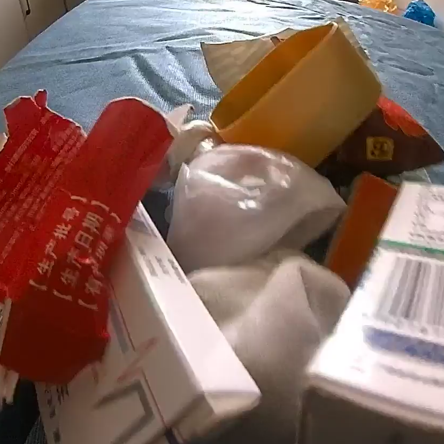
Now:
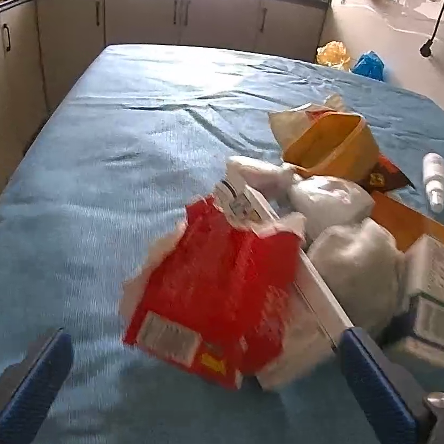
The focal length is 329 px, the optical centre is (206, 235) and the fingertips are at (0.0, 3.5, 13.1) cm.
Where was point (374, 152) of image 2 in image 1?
[369, 95]
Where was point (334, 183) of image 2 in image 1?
[248, 161]
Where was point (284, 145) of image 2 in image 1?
[224, 90]
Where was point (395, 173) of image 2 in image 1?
[417, 138]
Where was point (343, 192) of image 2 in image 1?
[253, 184]
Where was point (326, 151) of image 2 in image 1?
[263, 93]
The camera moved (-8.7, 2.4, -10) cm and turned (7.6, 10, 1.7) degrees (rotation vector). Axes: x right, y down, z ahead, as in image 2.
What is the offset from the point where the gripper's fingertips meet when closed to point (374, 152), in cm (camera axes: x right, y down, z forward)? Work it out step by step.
Match in image 1: (369, 95)
Lens distortion: too large to triangulate
Estimated depth ≈ 21.3 cm
Right of the camera ≈ 12.3 cm
Down from the camera ≈ -6.1 cm
Offset = (right, down, depth) - fingertips = (12.3, -6.1, 21.3) - (0.0, 3.5, 13.1) = (12.3, -9.6, 8.2) cm
Would the fingertips close on that exact spot? no
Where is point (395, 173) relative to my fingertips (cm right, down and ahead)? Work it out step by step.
Match in image 1: (417, 138)
Lens distortion: too large to triangulate
Estimated depth ≈ 23.1 cm
Right of the camera ≈ 15.2 cm
Down from the camera ≈ -5.1 cm
Offset = (right, down, depth) - fingertips = (15.2, -5.1, 23.1) - (0.0, 3.5, 13.1) = (15.2, -8.6, 10.0) cm
Would the fingertips close on that exact spot? no
